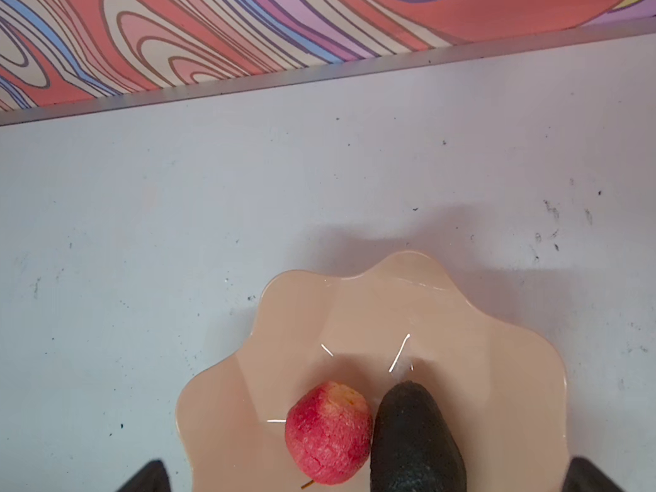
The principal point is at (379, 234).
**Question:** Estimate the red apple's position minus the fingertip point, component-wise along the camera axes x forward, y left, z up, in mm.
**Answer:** (165, 20, -58)

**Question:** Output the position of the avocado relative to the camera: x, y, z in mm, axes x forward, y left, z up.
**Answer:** (236, -32, -124)

